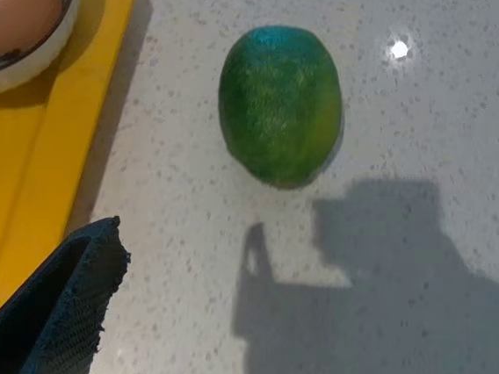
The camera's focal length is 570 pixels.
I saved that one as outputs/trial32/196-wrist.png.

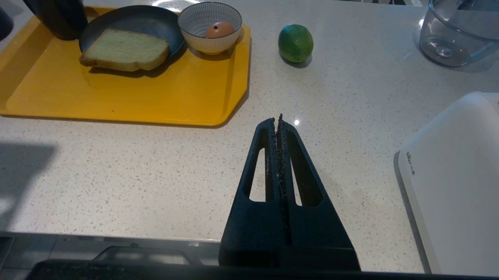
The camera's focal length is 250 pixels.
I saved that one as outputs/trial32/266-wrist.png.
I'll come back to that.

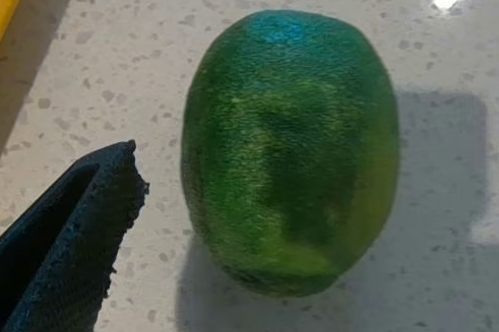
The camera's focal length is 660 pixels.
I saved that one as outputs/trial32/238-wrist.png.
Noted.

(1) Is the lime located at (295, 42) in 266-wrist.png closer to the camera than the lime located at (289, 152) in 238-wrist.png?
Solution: No
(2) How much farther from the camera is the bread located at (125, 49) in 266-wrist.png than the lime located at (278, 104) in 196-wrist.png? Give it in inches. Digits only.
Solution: 6.9
